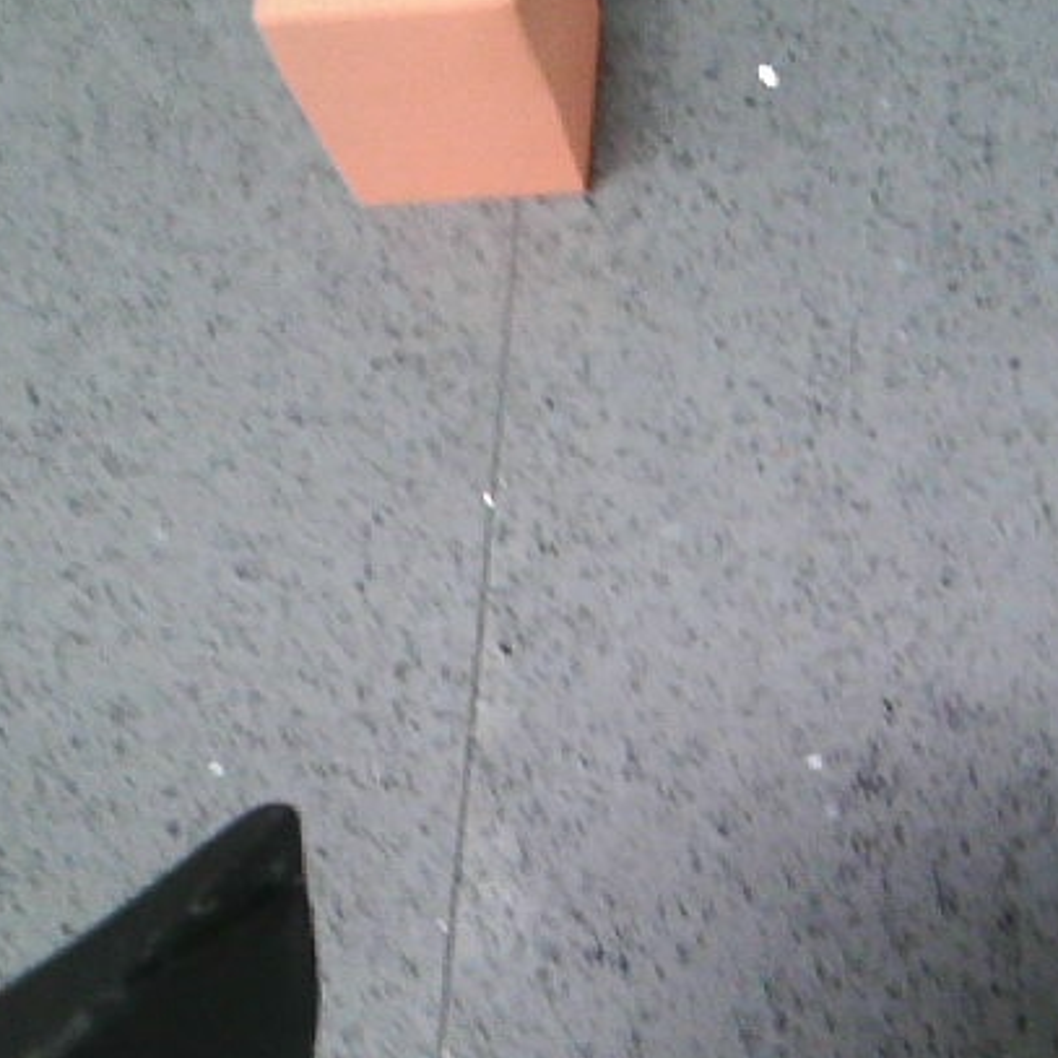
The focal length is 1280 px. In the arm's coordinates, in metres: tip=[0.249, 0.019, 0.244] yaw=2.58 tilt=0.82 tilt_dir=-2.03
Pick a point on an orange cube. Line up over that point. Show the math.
Orange cube: pixel (438, 55)
Spot straight below the gripper: (818, 1029)
Error right in the picture ≈ -0.072 m
Error up in the picture ≈ 0.199 m
Picture right, in the arm's axes = (cos(yaw), sin(yaw)) = (cos(2.58), sin(2.58)) = (-0.846, 0.533)
Picture up, in the arm's axes = (-sin(yaw), cos(yaw)) = (-0.533, -0.846)
Move = error right × picture right + error up × picture up = -0.072 × (-0.846, 0.533) + 0.199 × (-0.533, -0.846) = (-0.045, -0.207) m
Target = tip + move = (0.249, 0.019) + (-0.045, -0.207) = (0.204, -0.188) m
Length of the move = √((-0.045)² + (-0.207)²) = 0.212 m
Lined up to begin with (within 0.02 m)? 0.212 ≥ 0.02, so no
